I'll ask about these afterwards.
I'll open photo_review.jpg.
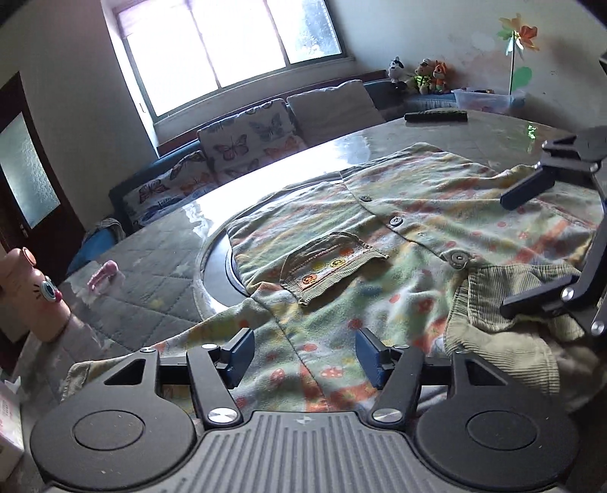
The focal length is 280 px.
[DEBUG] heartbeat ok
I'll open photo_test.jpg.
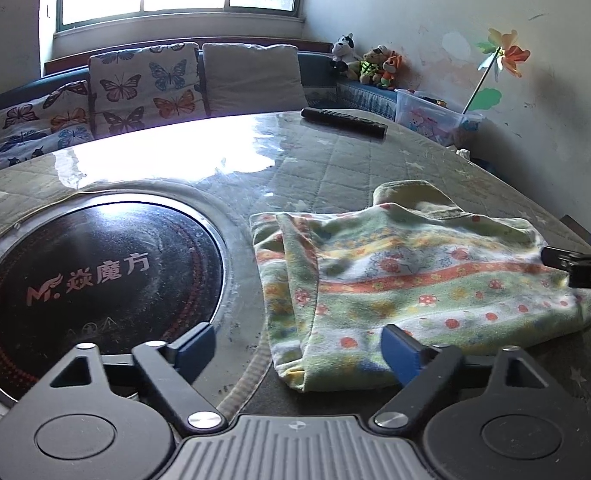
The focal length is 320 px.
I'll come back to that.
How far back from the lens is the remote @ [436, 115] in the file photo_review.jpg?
0.563 meters
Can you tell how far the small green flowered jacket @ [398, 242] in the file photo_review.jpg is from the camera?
0.240 meters
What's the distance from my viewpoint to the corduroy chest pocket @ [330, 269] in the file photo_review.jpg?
0.235 meters
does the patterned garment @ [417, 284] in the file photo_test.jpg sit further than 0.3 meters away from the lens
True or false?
false
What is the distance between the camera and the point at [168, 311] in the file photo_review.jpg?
0.264 meters
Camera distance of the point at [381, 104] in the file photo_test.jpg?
1.700 meters
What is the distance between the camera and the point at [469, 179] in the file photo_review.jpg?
0.272 meters
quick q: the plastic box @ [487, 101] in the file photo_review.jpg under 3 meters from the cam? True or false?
true
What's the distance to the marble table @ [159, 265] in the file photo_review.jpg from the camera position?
0.359 meters
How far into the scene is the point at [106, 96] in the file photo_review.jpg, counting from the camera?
1.285 meters
